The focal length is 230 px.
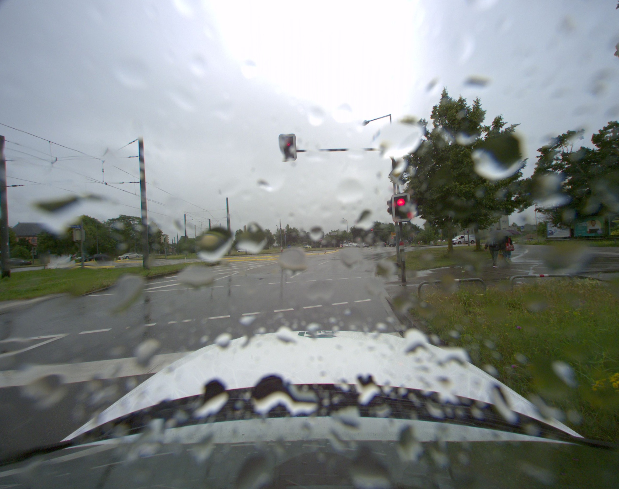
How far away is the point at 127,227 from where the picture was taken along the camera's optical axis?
75625 mm

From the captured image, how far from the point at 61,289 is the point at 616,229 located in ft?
151

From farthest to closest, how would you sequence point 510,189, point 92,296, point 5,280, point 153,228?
point 153,228 → point 510,189 → point 5,280 → point 92,296

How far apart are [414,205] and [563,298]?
13343 millimetres

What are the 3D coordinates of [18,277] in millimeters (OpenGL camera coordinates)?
(-19229, -2212, -15107)

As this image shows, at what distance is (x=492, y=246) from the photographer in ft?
35.6

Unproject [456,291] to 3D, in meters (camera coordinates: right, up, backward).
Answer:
(3.15, -1.05, -5.11)

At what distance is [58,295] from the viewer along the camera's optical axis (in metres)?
7.47

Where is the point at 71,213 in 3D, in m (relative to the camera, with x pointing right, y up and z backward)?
(-56.77, 6.88, -54.21)

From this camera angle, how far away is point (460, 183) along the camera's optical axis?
16643 mm

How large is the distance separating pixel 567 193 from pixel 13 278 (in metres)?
59.9

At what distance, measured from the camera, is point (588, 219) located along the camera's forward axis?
32483 millimetres

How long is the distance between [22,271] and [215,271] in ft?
56.8

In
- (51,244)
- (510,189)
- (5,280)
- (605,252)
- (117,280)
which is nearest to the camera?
(117,280)

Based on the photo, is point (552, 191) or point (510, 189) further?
point (552, 191)

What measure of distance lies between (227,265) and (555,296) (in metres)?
17.0

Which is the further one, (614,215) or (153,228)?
(153,228)

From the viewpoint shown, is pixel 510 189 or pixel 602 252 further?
pixel 510 189

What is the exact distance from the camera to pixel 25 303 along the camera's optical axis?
6.68 m

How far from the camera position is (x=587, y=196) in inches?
1337

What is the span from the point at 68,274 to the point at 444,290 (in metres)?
22.4

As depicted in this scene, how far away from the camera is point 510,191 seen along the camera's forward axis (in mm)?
20600

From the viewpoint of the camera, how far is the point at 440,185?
1442cm
